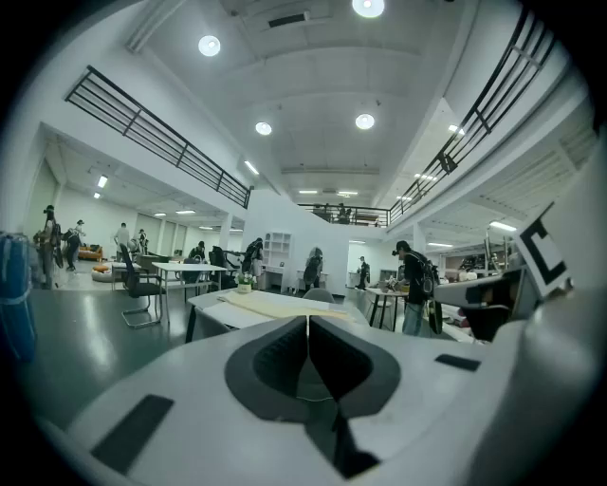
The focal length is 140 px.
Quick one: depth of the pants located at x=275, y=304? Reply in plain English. About 0.99 meters.
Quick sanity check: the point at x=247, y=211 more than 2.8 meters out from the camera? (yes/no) yes
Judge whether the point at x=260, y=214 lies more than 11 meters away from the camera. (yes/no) no
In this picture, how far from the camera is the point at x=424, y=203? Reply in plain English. That's 2.75 meters.
